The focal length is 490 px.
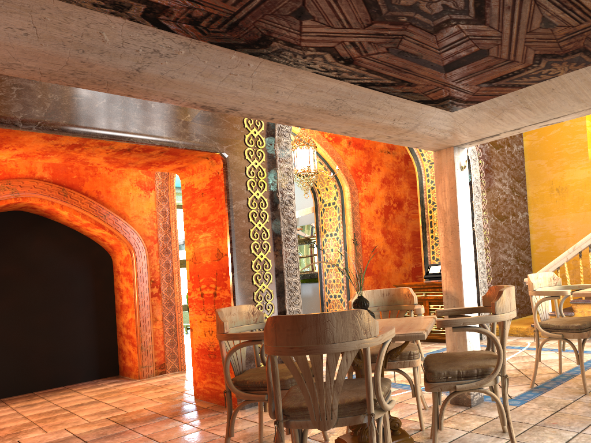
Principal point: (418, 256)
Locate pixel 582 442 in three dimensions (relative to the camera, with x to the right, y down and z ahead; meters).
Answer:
(1.24, 1.34, 3.55)

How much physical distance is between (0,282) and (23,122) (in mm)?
4190

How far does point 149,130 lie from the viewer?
4653mm

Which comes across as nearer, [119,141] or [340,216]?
[119,141]

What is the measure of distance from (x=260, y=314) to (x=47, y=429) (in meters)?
2.98

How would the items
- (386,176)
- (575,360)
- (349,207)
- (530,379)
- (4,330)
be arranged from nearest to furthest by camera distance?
(530,379) < (575,360) < (4,330) < (349,207) < (386,176)

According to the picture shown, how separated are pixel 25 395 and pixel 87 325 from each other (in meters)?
1.21

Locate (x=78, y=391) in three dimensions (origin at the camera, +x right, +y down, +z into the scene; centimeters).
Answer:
(-464, 188, 685)

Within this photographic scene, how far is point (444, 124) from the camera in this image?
4.07m

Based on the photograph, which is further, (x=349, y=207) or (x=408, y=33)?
(x=349, y=207)

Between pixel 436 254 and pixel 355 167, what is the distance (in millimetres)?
3204

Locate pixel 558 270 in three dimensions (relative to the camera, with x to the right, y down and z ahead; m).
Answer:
(2.33, 0.22, 7.90)

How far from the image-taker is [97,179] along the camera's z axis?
7.12 m

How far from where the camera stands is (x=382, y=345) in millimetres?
2834

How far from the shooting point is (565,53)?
293cm

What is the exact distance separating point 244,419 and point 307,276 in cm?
780

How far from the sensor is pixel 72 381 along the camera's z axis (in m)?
7.43

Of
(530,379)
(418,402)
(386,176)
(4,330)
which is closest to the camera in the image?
(418,402)

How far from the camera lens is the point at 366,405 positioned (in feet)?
8.86

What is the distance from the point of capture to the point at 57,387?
7286mm

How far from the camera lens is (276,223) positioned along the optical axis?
5609mm

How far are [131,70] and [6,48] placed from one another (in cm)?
48
